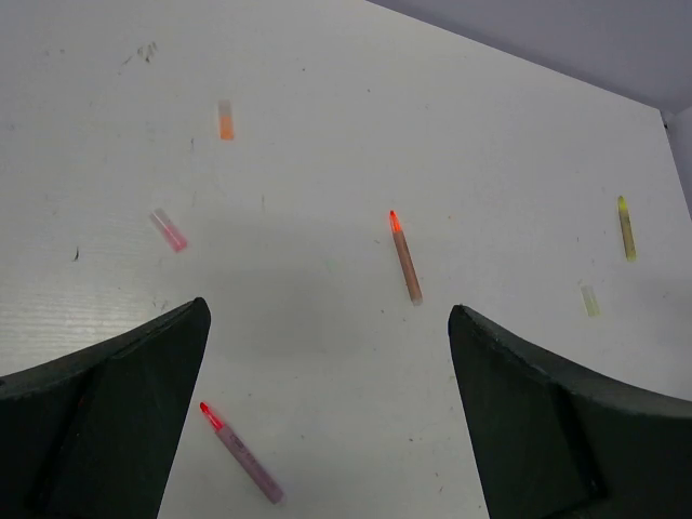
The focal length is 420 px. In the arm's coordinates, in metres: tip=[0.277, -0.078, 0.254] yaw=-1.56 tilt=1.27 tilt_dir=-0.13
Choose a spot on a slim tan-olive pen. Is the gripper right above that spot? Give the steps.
Slim tan-olive pen: pixel (400, 242)
Where the gripper would land: (224, 373)
Gap right in the image: about 0.172 m
Gap up in the image: about 0.146 m
Image right, in the arm's axes = (cos(yaw), sin(yaw)) = (cos(-1.56), sin(-1.56)) = (0.011, -1.000)
Image up, in the arm's axes = (-sin(yaw), cos(yaw)) = (1.000, 0.011)
Move = gap right * image right + gap up * image up = 0.172 * (0.011, -1.000) + 0.146 * (1.000, 0.011) = (0.148, -0.170) m
Goal = tip + move = (0.277, -0.078) + (0.148, -0.170) = (0.425, -0.248) m
Distance to move = sqrt(0.148^2 + (-0.170)^2) = 0.225 m
Lined up (within 0.02 m)? 0.225 >= 0.02, so no
